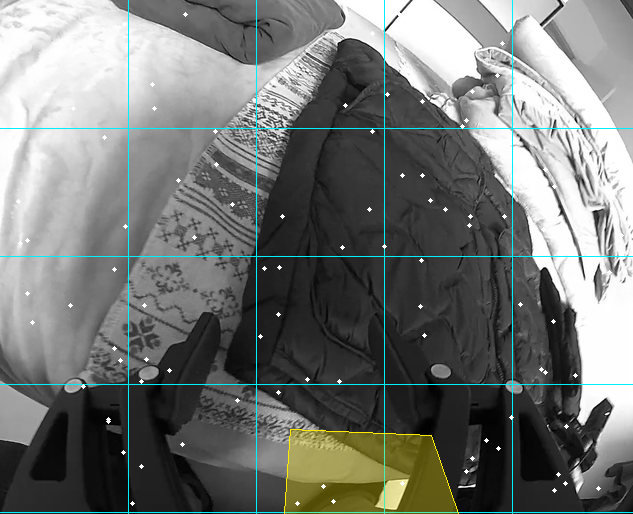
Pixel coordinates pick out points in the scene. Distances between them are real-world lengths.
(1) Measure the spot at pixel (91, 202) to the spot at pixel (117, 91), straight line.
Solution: 97 millimetres.
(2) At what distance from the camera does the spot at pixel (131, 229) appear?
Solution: 109 millimetres.
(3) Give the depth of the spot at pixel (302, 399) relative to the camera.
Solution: 113 millimetres.
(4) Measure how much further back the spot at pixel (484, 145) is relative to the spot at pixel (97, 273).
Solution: 489 millimetres.
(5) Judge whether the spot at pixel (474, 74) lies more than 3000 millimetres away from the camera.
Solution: No.
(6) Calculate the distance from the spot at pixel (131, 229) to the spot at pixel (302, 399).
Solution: 113 millimetres.
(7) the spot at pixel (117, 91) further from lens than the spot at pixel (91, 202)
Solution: Yes.
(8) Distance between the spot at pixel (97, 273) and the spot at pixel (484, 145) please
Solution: 789 millimetres.
